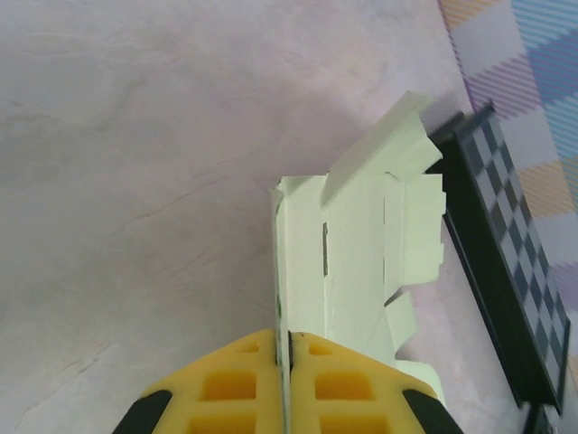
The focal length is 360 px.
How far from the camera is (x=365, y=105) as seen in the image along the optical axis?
0.329 metres

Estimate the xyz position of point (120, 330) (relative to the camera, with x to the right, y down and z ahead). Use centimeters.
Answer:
(-7.1, 4.9, 15.3)

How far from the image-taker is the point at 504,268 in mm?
379

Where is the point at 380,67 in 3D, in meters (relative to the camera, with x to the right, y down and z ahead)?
(0.100, -0.156, 0.365)

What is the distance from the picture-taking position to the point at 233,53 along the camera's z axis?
0.230 metres

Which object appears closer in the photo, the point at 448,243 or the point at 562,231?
the point at 448,243

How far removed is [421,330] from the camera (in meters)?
0.318

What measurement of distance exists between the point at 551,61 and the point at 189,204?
1.994 ft

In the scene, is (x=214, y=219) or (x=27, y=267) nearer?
(x=27, y=267)

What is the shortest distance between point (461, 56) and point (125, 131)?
618mm

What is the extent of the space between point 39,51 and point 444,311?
37.5cm

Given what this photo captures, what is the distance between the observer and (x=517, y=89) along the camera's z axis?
0.562 m

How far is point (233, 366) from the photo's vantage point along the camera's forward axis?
0.235 ft

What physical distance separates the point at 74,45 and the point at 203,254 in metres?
0.116

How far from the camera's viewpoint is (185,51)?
204mm

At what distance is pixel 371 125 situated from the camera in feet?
1.079

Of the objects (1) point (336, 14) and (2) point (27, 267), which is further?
(1) point (336, 14)
